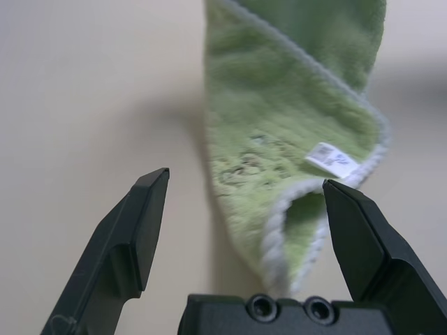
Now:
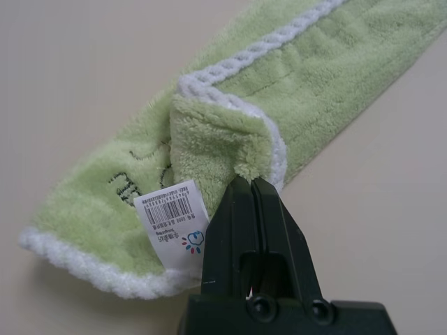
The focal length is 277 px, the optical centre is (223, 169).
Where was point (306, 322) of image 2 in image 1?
on the gripper
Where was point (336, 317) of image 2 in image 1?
on the gripper
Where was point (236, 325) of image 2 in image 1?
on the gripper
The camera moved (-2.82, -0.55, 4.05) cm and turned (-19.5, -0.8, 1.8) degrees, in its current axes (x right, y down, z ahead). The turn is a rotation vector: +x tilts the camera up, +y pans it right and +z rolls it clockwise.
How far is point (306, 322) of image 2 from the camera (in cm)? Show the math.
In image 1: it moves with the camera, so can't triangulate
Depth by eye ~ 6.0 cm
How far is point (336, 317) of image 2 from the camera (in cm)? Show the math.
In image 1: it moves with the camera, so can't triangulate
Depth by eye ~ 6.1 cm
